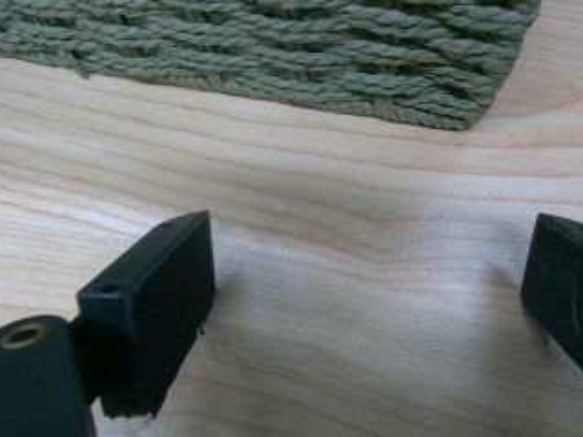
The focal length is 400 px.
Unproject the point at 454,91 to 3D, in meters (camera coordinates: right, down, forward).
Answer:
(0.047, -0.036, 0.109)

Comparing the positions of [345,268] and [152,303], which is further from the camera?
[345,268]

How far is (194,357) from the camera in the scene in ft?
0.32

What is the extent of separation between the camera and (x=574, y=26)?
0.14 metres

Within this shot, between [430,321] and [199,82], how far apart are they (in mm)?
103

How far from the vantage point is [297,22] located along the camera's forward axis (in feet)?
0.34

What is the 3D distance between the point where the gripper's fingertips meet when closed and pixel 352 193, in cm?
1.4

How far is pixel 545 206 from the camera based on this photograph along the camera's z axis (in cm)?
10.7

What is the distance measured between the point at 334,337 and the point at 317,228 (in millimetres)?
30

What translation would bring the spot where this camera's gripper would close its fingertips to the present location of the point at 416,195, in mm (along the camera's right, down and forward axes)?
(17, -13, 1)

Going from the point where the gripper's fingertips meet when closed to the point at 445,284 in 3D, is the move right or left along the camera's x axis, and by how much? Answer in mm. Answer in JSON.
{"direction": "right", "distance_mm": 20}

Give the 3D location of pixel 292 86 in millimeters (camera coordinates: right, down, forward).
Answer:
(1, -41, 123)

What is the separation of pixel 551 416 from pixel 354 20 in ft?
0.34

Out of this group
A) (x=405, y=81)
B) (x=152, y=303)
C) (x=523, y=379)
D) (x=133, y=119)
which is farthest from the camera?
(x=133, y=119)

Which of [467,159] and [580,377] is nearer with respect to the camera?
[580,377]

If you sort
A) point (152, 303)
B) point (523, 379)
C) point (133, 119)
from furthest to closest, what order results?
point (133, 119), point (523, 379), point (152, 303)

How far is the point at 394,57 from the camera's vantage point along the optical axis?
0.10 metres

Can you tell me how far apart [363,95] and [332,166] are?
2.4 cm

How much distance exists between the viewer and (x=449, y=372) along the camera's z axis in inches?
3.55

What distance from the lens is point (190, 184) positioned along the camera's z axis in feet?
0.40

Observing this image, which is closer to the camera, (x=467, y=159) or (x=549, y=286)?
(x=549, y=286)

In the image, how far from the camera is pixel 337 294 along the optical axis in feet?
0.33

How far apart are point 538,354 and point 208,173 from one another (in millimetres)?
101

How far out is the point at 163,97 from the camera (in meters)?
0.14

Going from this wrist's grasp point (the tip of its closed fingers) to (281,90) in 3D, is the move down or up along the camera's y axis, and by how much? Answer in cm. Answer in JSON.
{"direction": "up", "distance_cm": 4.7}

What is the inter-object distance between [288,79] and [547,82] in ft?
0.29

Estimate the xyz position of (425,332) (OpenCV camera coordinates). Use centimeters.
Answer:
(3.3, 2.8, 9.5)
